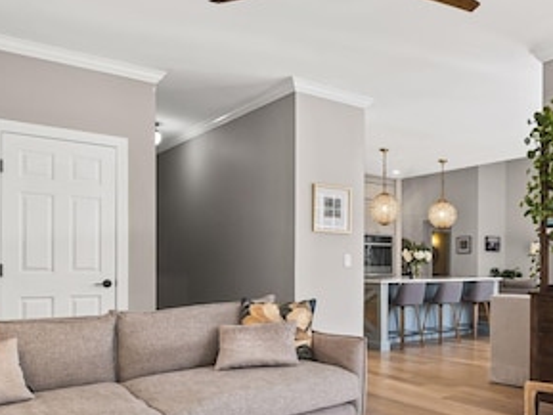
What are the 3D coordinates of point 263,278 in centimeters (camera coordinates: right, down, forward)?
(-10, 70, 579)

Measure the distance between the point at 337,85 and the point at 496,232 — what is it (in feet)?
16.9

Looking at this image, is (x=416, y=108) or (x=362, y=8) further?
(x=416, y=108)

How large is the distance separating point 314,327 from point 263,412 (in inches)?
98.2

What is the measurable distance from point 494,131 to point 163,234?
14.3 feet

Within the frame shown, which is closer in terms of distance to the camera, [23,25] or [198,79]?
[23,25]

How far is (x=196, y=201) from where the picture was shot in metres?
7.21

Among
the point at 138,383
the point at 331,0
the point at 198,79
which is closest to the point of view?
the point at 138,383

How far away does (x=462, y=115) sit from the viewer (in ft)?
20.6

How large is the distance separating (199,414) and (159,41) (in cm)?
302

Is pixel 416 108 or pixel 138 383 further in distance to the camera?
pixel 416 108

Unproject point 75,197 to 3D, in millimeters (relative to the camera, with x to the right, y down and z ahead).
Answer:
(-1488, -38, 5033)

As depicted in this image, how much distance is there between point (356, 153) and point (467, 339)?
10.8ft

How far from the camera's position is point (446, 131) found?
6989 millimetres

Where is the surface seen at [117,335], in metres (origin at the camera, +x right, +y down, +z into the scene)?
(-0.80, 0.69, 3.27)

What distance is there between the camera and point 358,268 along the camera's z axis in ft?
18.8

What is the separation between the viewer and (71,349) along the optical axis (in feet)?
10.0

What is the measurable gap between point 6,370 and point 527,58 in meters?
4.01

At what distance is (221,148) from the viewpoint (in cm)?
679

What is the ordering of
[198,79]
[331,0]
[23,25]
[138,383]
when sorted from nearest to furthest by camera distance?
1. [138,383]
2. [331,0]
3. [23,25]
4. [198,79]

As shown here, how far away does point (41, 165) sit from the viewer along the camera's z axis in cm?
494

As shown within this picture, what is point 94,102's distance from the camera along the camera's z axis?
205 inches

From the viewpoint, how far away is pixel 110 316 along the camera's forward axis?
10.8ft
